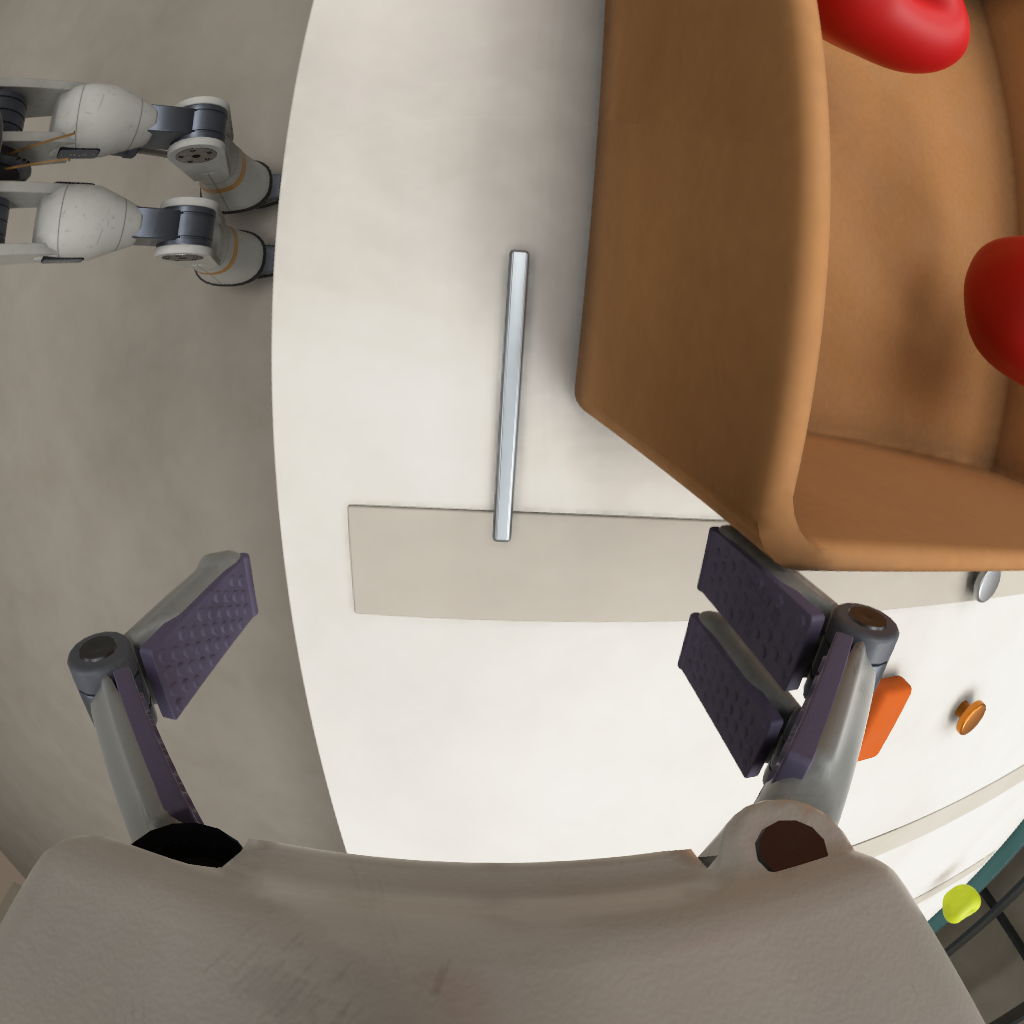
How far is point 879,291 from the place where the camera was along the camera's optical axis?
26.9 cm

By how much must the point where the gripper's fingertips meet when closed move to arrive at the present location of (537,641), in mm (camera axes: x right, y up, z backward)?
(28, -71, -224)

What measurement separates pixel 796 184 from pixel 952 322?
0.378m

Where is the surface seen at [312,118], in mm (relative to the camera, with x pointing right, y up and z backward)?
(-123, 242, -226)

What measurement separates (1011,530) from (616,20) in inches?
12.26

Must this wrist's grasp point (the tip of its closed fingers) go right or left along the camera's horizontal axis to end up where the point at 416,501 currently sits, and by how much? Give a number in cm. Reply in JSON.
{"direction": "left", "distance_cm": 5.0}

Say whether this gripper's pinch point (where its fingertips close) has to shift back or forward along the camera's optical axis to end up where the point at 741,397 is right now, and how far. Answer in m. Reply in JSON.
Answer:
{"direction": "back", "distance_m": 0.031}

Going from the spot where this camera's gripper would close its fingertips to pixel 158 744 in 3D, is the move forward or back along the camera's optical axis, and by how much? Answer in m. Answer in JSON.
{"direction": "back", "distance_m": 0.072}

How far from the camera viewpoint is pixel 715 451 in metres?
0.109

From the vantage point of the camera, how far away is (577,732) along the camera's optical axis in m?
0.386

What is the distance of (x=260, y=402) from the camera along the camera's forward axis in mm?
1028

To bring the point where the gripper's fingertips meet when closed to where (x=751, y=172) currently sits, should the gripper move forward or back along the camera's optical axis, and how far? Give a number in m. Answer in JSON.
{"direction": "back", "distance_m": 0.044}

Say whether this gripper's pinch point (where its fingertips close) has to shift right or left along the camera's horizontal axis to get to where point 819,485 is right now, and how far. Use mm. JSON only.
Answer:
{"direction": "right", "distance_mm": 109}

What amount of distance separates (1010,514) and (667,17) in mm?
248

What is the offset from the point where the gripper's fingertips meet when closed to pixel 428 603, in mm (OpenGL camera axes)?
(-47, -40, -206)

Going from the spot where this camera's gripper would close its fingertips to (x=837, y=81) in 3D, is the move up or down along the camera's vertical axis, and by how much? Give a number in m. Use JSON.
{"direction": "up", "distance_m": 0.334}

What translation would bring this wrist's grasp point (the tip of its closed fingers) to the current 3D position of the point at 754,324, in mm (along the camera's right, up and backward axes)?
(60, 60, 38)

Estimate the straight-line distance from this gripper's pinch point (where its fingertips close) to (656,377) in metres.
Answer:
0.088

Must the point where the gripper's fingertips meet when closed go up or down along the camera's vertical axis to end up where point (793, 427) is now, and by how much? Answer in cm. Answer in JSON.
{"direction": "up", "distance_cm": 3.7}

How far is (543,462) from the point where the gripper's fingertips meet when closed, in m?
0.190
